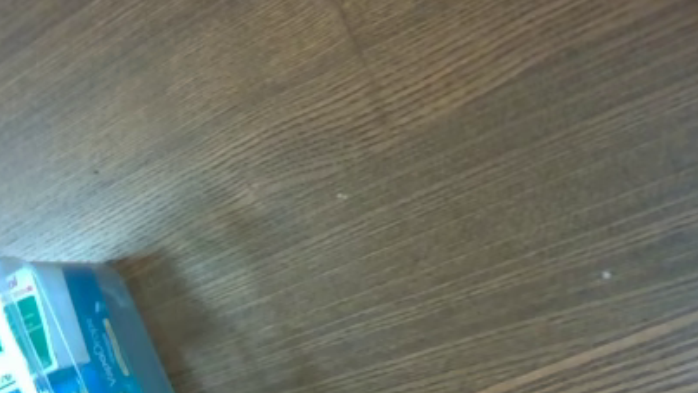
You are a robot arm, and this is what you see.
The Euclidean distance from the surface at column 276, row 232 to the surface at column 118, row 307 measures 9.0 cm.
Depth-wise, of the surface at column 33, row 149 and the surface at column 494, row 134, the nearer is the surface at column 494, row 134.
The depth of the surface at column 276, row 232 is 27.9 cm.
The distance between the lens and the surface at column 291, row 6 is 28.7 cm.
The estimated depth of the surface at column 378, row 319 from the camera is 26.5 cm.
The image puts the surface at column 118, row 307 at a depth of 27.7 cm.
